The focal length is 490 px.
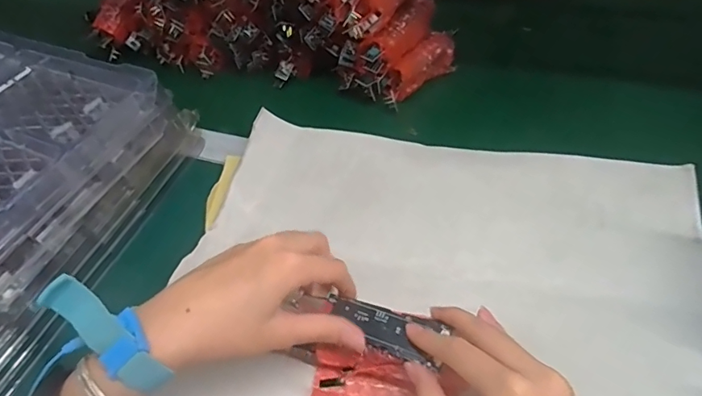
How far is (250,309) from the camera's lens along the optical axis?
0.891ft

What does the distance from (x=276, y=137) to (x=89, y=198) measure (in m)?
0.177

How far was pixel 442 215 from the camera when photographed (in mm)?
429

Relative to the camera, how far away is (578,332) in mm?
355

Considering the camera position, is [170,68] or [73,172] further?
[170,68]

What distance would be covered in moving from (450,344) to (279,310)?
100mm

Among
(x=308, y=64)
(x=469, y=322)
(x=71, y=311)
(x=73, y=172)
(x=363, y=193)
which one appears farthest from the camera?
(x=308, y=64)

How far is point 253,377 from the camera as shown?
1.116ft

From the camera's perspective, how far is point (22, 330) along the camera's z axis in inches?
13.50

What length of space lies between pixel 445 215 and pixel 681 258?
0.567 feet

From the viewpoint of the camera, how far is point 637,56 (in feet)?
1.913

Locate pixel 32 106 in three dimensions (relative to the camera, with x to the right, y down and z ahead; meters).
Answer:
(-0.303, -0.087, 0.441)

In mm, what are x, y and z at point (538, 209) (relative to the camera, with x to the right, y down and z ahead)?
(155, 9, 420)

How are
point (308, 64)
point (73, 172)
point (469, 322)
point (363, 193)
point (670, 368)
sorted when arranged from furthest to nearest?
point (308, 64) > point (363, 193) > point (73, 172) > point (670, 368) > point (469, 322)

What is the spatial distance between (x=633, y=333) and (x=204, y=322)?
287 mm

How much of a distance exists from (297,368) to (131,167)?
0.744ft

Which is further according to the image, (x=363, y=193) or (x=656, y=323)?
(x=363, y=193)

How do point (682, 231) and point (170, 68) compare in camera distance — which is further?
point (170, 68)

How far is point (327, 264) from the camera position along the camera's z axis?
0.303 meters

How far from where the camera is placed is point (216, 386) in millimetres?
332

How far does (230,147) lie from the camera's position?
52.9 cm

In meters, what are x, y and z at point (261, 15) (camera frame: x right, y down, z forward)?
(-0.105, -0.212, 0.559)

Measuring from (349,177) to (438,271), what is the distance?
121 mm
